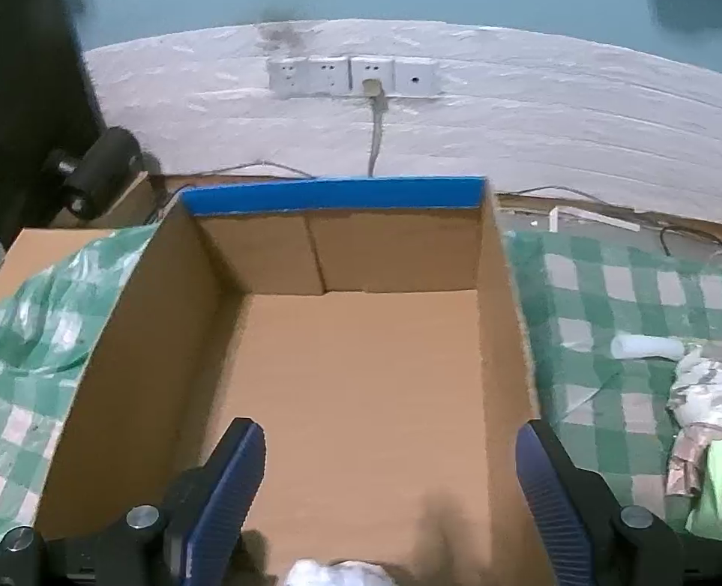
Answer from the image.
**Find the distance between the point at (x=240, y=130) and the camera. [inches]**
The camera is 39.3 inches from the point at (x=240, y=130).

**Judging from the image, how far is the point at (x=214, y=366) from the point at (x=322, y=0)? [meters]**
Close to 0.722 meters.

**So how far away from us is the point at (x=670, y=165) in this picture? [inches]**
It's about 32.7 inches away.

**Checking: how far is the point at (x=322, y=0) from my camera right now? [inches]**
29.1 inches or so.

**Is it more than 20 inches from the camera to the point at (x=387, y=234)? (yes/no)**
no

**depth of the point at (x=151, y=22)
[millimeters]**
About 802 millimeters from the camera.

